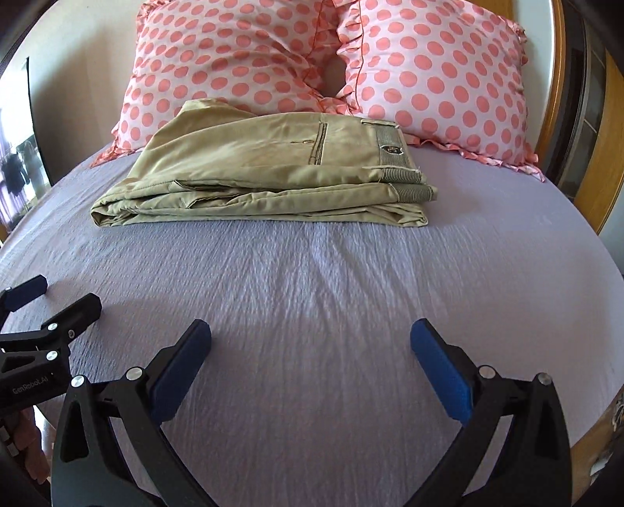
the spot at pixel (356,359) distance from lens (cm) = 10.4
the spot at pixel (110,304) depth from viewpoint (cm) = 11.4
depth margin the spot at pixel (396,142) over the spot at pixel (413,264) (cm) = 9.4
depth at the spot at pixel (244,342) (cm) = 10.8
